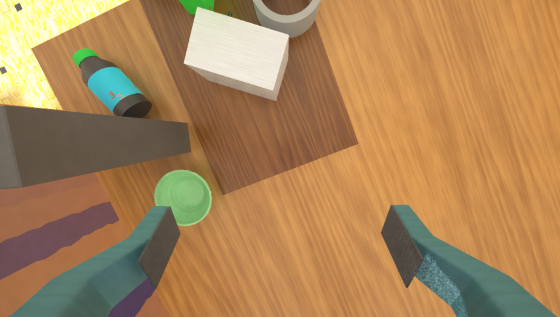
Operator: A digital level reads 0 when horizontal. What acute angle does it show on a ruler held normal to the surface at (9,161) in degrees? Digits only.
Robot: 90
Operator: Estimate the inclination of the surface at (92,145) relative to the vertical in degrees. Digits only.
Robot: 0
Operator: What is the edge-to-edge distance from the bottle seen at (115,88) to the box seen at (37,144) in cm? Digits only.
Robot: 0.4
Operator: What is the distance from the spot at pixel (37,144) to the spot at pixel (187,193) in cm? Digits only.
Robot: 23.7
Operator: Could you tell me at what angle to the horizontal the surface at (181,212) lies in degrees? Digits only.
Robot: 53
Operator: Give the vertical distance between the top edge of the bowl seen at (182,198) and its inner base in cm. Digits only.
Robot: 3.0
